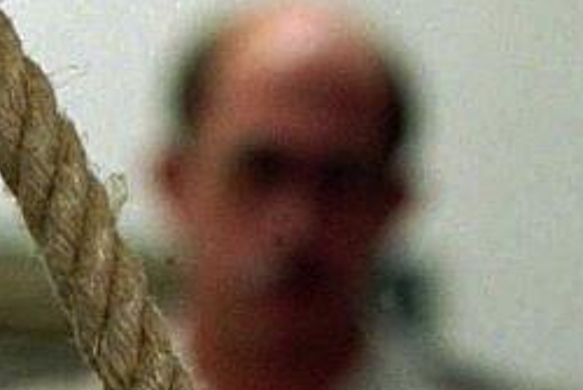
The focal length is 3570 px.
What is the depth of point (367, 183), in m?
2.360
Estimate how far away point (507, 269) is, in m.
2.800
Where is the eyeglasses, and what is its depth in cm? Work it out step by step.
Location: (304, 176)
Edge pixels: (227, 166), (388, 183)
Apparent size = √((388 - 227)² + (183 - 166)²) = 162 px
Real size ≈ 10.6 cm
Distance = focal length × real size / apparent size = 3570 × 10.6 / 162 = 233.6 cm
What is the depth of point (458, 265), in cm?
279.2
